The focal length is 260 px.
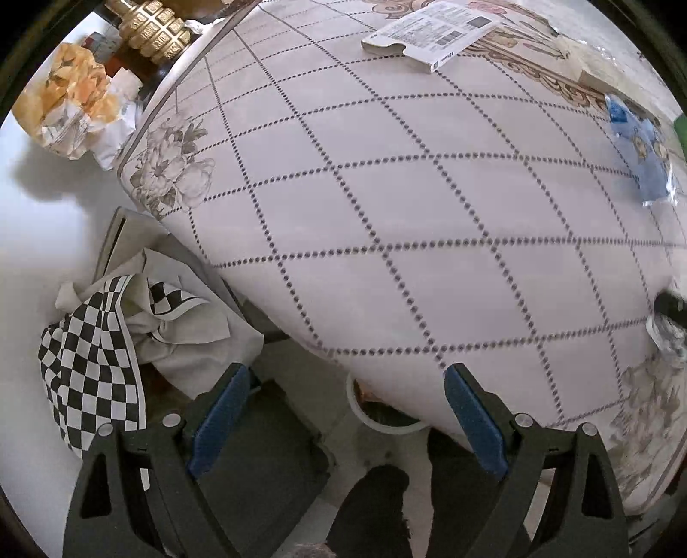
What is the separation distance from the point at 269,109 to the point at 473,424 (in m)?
0.239

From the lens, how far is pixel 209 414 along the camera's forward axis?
2.86 inches

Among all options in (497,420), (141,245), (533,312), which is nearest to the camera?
(497,420)

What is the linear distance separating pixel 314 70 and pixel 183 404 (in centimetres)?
71.7

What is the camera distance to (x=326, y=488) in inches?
33.44

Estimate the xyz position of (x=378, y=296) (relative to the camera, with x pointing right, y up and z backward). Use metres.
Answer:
(0.016, -0.002, -0.138)

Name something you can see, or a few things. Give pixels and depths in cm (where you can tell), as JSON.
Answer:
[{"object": "white trash bin", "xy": [377, 425], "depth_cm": 58.5}, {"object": "white printed box", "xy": [429, 34]}, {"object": "checkered cloth", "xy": [94, 365]}, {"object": "grey seat", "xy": [266, 463], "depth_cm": 61.5}]

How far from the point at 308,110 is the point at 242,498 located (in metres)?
0.735

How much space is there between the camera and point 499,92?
125 mm

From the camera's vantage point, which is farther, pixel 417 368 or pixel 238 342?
pixel 238 342

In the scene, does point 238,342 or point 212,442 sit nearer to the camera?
point 212,442

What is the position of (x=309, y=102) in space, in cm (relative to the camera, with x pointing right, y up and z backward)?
(-2.8, 14.2, -15.9)

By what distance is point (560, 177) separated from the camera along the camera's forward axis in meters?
0.114

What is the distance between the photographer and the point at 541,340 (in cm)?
11.4

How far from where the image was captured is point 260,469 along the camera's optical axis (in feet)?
1.903

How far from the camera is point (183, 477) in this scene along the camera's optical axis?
46mm

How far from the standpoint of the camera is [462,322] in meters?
0.127

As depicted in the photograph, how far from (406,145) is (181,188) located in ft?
0.607
